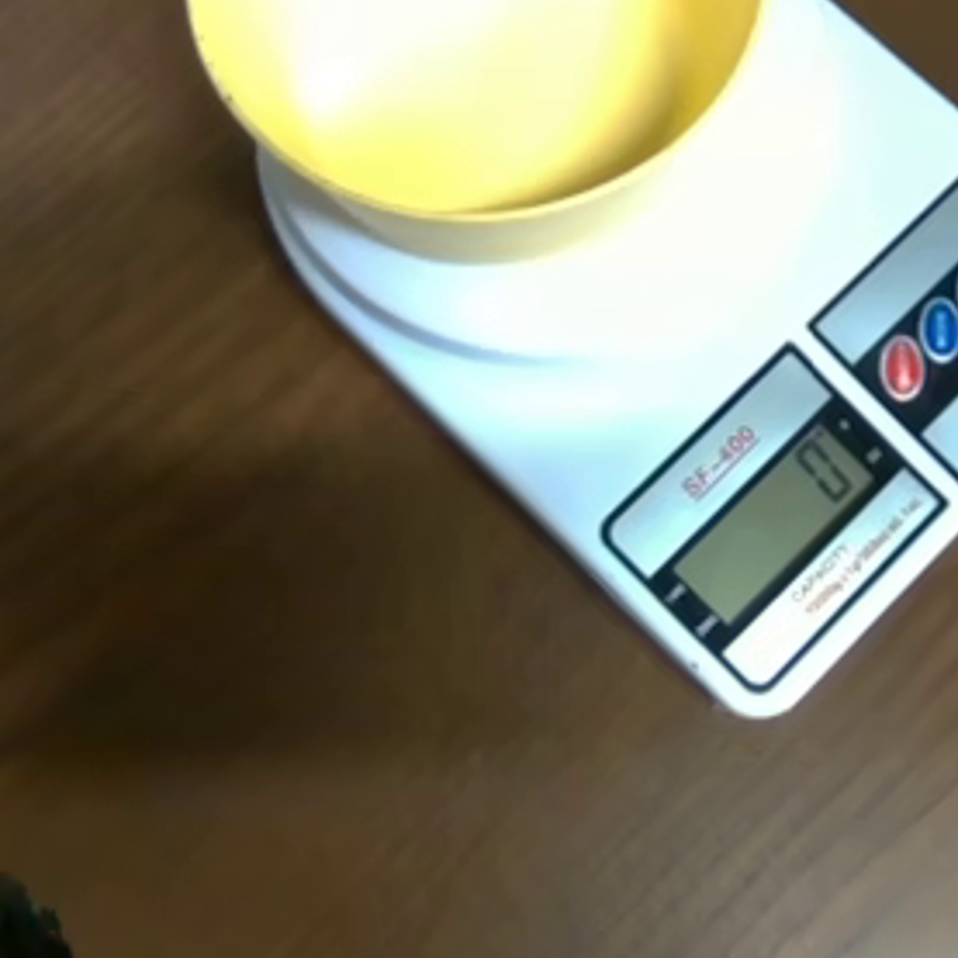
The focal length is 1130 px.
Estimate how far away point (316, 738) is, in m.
0.275
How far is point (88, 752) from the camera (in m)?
0.274
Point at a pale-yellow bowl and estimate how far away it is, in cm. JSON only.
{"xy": [472, 74], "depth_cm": 26.8}
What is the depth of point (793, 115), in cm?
27.5
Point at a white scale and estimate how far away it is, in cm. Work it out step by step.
Position in the image: (755, 382)
Edges: (489, 472), (897, 63)
Apparent span = √((897 − 489)² + (472 − 63)²) = 578 px
True span ≈ 15.0 cm
Depth = focal length × true span ÷ apparent span = 1130 × 15.0 ÷ 578 = 29.3 cm
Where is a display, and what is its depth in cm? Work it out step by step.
Position in the image: (811, 485)
Edges: (701, 597), (847, 450)
Apparent span = √((847 − 701)² + (597 − 450)²) = 207 px
True span ≈ 5.1 cm
Depth = focal length × true span ÷ apparent span = 1130 × 5.1 ÷ 207 = 27.8 cm
